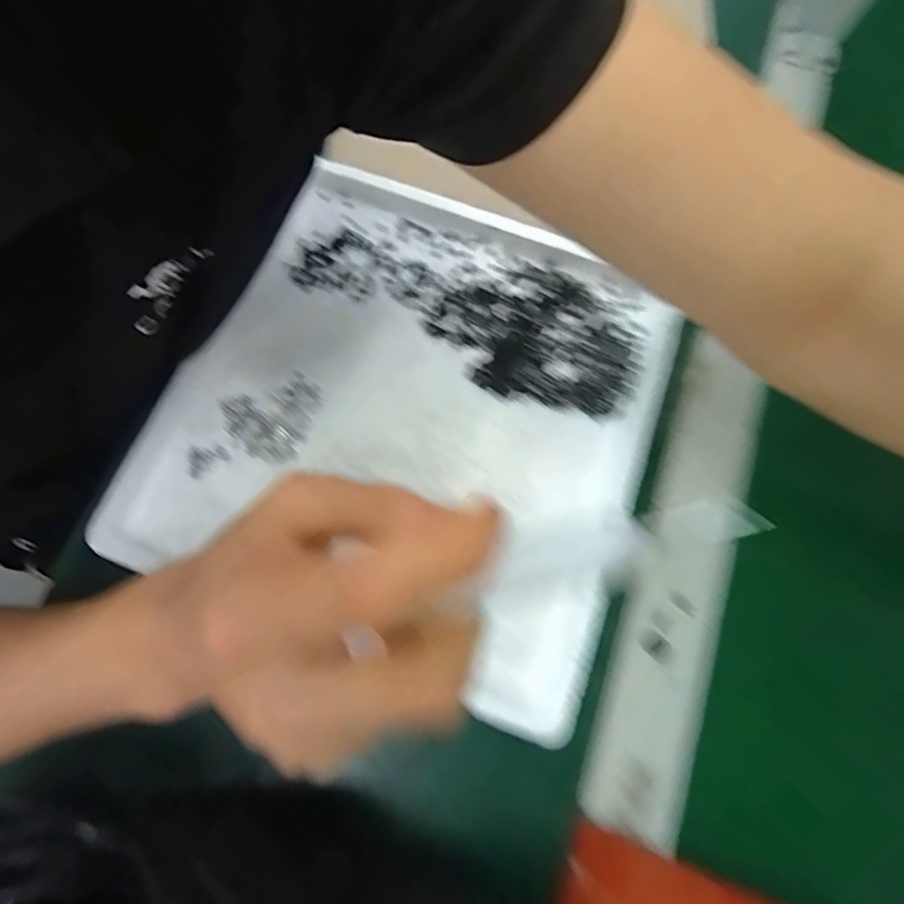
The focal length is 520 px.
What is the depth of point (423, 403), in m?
0.289
